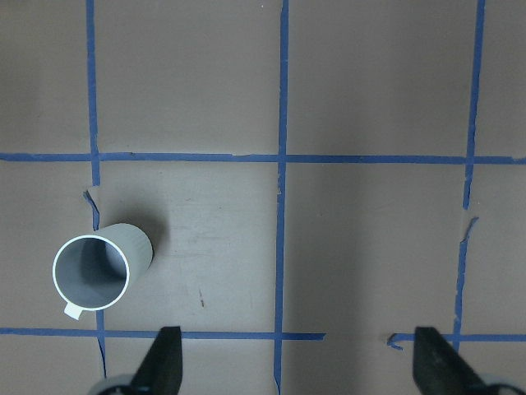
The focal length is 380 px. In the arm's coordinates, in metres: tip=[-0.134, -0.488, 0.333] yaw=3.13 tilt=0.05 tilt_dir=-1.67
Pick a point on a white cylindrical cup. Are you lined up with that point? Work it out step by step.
White cylindrical cup: pixel (95, 267)
Going straight down, the gripper lands at: (275, 227)
Error right in the picture ~ -0.229 m
Error up in the picture ~ -0.043 m
Picture right, in the arm's axes = (cos(yaw), sin(yaw)) = (cos(3.13), sin(3.13)) = (-1.000, 0.012)
Picture up, in the arm's axes = (-sin(yaw), cos(yaw)) = (-0.012, -1.000)
Move = error right * picture right + error up * picture up = -0.229 * (-1.000, 0.012) + (-0.043) * (-0.012, -1.000) = (0.230, 0.040) m
Target = tip + move = (-0.134, -0.488) + (0.230, 0.040) = (0.096, -0.448) m
Distance to move = sqrt(0.230**2 + 0.040**2) = 0.233 m
Lined up (within 0.02 m)? 0.233 >= 0.02, so no
